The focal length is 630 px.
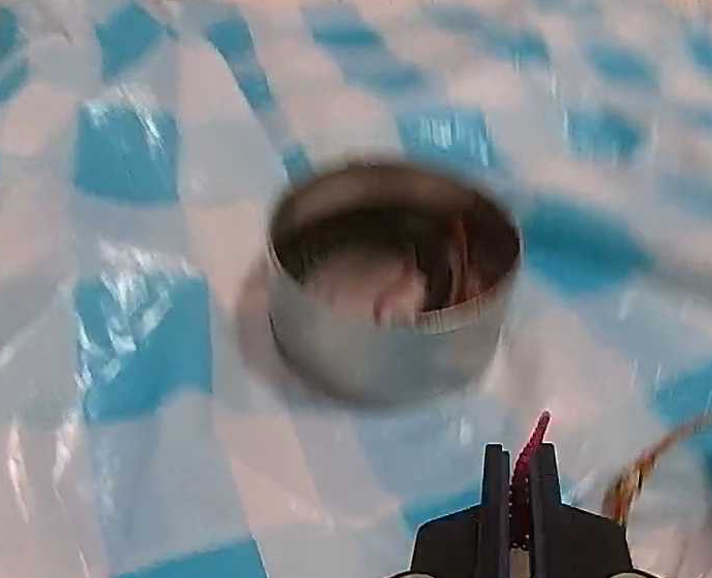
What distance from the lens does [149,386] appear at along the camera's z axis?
0.220 meters

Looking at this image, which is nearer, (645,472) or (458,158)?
(645,472)

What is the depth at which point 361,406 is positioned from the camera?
0.790 feet

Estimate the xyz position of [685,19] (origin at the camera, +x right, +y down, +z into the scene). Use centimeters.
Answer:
(31.8, -28.1, 53.7)

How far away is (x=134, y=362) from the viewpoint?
22.4 centimetres

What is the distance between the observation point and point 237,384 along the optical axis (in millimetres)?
233

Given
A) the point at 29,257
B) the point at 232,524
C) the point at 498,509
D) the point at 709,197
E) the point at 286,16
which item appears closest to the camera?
the point at 498,509

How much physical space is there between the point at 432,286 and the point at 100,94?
0.196m

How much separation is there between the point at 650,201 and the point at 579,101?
0.138m

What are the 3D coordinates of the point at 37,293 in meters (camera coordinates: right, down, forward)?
(-0.122, 0.001, 0.219)

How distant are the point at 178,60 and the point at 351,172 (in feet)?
0.455

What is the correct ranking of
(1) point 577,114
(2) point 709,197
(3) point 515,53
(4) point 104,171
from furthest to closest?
(3) point 515,53, (1) point 577,114, (2) point 709,197, (4) point 104,171

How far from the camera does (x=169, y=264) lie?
0.254m

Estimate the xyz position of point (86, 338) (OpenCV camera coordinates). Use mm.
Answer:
(-102, 17, 223)

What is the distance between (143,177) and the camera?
0.288 m

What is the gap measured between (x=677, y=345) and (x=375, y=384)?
13.6 cm

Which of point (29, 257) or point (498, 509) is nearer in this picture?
point (498, 509)

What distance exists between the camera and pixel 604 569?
7.6 centimetres

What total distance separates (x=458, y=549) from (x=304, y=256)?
0.649 ft

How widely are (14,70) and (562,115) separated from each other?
0.360 meters

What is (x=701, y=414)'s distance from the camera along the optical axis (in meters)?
0.227

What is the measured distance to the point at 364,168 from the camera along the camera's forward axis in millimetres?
275

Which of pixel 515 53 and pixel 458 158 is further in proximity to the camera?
pixel 515 53
